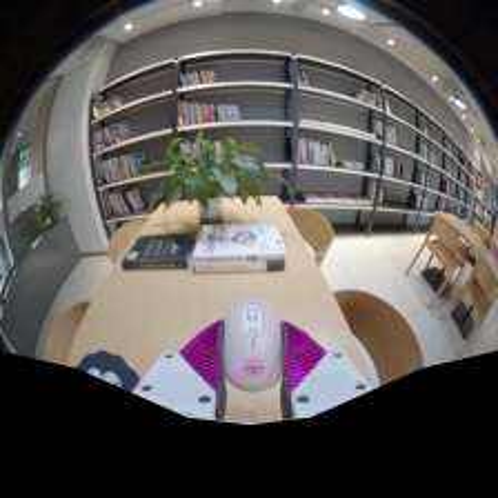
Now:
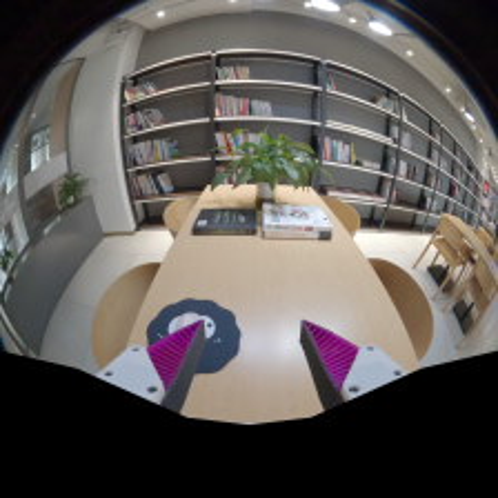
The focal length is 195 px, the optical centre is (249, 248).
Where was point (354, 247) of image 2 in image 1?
[317, 277]
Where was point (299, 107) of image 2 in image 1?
[270, 109]
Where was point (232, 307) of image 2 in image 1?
[137, 367]
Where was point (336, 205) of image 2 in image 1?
[306, 217]
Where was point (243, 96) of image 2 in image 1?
[208, 102]
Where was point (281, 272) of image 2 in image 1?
[202, 324]
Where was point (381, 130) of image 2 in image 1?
[363, 126]
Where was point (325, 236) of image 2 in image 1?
[276, 266]
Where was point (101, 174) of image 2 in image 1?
[74, 194]
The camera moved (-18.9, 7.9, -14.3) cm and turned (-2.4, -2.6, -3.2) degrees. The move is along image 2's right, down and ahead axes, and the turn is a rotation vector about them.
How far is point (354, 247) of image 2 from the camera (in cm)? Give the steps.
Match in image 1: (317, 277)
Lens distortion: too large to triangulate
Depth by eye ≈ 67.0 cm
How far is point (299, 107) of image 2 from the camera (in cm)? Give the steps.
Match in image 1: (270, 109)
Lens distortion: too large to triangulate
Depth by eye ≈ 171.4 cm
